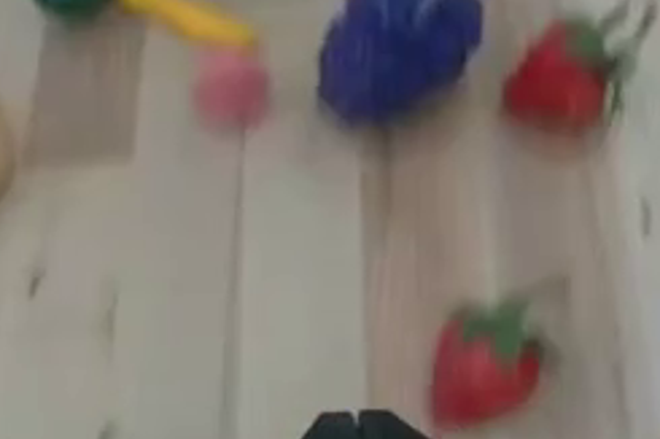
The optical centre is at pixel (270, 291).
What are the camera-frame x, y, z coordinates of the pink ball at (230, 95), in cm? The axes are x right, y down, z forward.
(-1.5, -7.3, 32.3)
